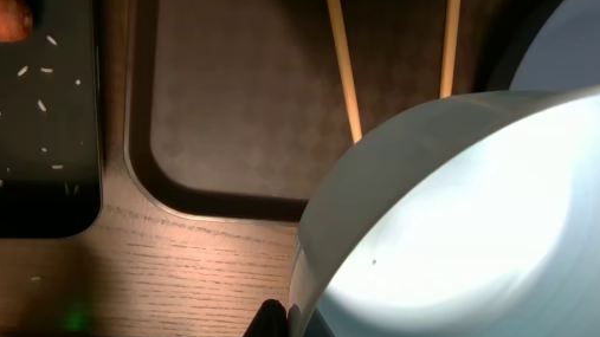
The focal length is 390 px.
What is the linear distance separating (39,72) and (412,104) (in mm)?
232

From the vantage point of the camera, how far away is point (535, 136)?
10.9 centimetres

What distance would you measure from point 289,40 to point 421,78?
3.74 inches

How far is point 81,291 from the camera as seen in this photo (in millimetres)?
265

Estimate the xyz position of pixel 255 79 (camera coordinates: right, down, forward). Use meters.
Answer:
(-0.028, -0.055, 0.240)

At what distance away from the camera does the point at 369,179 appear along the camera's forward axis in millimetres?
86

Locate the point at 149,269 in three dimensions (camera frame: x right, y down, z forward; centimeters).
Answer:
(-10.9, 7.3, 27.2)

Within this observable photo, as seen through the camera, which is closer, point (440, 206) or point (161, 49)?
point (440, 206)

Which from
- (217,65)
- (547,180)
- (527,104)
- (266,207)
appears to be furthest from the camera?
(266,207)

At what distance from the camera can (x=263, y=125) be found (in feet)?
0.82

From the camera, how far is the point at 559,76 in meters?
0.29

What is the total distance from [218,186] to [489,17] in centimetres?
21.3

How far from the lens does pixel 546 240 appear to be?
5.09 inches

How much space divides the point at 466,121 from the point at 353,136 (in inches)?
7.65

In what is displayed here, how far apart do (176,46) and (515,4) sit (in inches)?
8.74

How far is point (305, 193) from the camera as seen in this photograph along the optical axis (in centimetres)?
27.5

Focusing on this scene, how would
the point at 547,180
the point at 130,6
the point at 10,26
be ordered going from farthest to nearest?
the point at 130,6
the point at 10,26
the point at 547,180

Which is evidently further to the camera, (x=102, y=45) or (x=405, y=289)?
(x=102, y=45)

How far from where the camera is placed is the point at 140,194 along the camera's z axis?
251mm

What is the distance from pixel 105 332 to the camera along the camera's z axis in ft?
0.92

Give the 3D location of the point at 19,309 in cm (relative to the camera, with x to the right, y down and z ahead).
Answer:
(-19.9, 10.0, 25.8)

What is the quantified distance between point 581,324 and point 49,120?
268 mm

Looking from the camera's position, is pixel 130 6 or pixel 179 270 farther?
pixel 179 270
